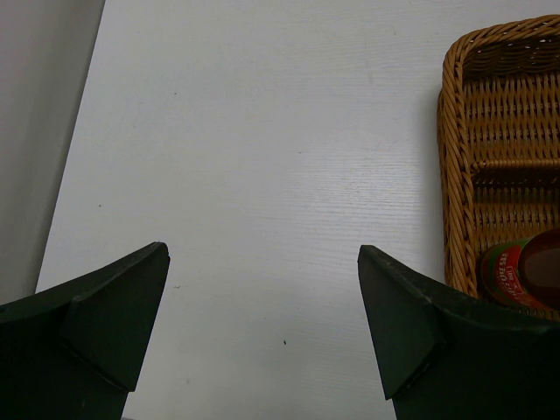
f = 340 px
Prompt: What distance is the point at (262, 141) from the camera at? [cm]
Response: About 38.2 cm.

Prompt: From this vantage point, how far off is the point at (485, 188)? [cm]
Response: About 31.2 cm.

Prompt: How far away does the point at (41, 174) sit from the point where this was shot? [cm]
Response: About 46.4 cm.

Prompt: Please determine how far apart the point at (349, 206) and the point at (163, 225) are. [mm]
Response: About 207 mm.

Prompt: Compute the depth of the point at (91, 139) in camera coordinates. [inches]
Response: About 17.3 in.

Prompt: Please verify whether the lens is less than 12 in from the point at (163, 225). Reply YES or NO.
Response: NO.

